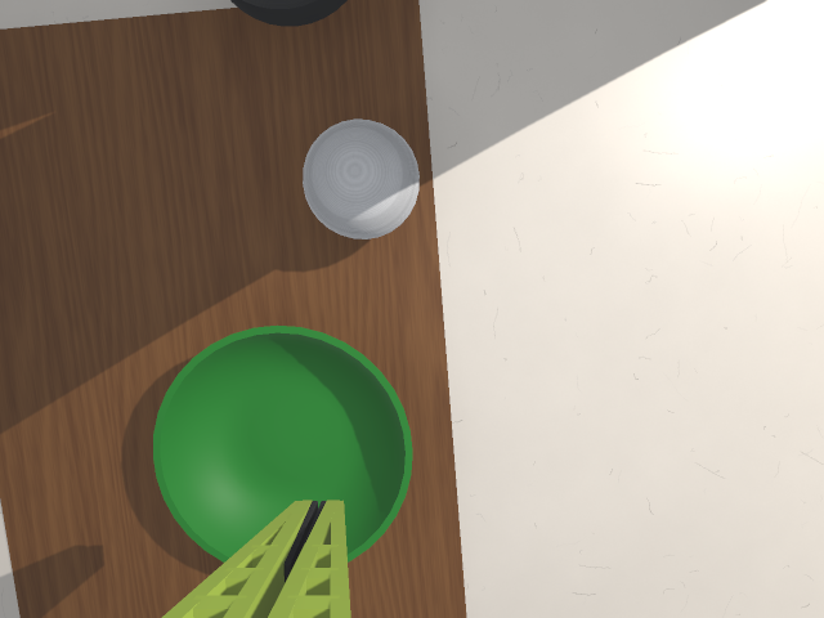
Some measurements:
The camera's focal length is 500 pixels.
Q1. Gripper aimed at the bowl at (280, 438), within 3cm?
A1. No.

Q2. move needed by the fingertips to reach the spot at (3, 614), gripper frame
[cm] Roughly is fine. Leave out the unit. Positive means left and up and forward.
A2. 18, -11, 11

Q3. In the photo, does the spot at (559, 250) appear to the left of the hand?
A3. No.

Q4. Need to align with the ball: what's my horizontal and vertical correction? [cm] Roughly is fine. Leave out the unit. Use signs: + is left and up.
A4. 0, 9

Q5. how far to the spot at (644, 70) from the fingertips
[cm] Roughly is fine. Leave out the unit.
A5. 22

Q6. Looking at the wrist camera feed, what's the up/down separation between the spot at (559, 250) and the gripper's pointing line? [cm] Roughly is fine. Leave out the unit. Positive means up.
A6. 6

